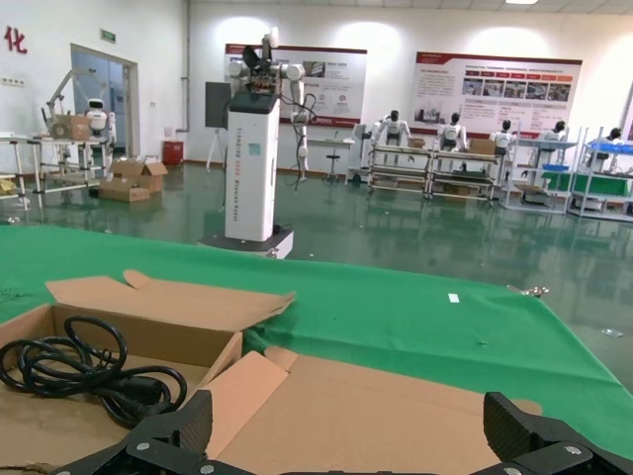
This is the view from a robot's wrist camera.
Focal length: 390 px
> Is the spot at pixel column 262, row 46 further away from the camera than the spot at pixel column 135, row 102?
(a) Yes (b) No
b
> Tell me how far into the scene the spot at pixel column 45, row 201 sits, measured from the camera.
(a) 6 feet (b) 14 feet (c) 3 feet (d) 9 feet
b
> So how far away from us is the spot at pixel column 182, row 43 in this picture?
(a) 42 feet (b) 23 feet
b
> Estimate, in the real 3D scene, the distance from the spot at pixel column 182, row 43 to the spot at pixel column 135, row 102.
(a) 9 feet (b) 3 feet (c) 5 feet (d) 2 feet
c
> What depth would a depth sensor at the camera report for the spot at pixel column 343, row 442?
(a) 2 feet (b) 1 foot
b
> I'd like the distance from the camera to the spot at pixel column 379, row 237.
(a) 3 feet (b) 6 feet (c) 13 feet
c
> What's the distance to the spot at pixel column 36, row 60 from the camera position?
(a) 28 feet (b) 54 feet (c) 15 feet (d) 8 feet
c
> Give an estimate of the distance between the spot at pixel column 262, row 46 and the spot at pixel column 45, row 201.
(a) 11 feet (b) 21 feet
a
